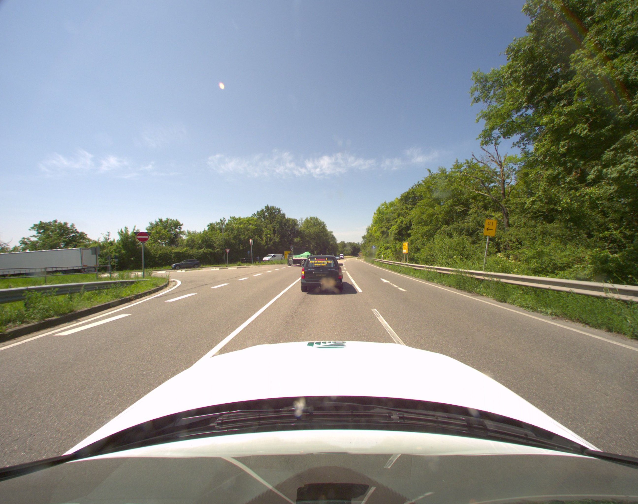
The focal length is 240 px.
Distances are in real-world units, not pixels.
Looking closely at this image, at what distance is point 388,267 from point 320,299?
1629 cm

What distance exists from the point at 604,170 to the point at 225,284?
44.7 feet

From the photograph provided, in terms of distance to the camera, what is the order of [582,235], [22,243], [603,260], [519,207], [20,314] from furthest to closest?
[22,243], [519,207], [582,235], [603,260], [20,314]

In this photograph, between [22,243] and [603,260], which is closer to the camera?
[603,260]

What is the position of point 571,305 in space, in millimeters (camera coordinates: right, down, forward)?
(5251, 1152, 5055)

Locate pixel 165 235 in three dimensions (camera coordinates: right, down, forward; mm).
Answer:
(-31373, -2883, 47251)

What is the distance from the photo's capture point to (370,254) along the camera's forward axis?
55336 millimetres

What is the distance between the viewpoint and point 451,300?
7.39 meters

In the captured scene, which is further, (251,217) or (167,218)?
(251,217)

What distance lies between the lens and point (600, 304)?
16.0 feet

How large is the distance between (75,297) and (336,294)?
25.7 feet

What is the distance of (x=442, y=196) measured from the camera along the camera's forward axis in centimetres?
1836

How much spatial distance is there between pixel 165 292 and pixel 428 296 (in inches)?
392

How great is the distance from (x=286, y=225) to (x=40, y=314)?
62.5 meters

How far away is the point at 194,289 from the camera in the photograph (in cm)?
1033

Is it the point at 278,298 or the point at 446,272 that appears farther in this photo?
the point at 446,272

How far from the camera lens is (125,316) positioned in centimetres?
594

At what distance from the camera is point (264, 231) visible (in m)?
60.3

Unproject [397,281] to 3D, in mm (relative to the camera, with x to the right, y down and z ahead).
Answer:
(3948, 1609, 12757)

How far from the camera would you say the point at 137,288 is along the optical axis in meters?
9.73

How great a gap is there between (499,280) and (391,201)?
45320 millimetres

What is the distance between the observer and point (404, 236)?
107ft

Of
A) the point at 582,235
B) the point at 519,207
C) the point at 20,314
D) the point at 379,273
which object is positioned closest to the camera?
the point at 20,314
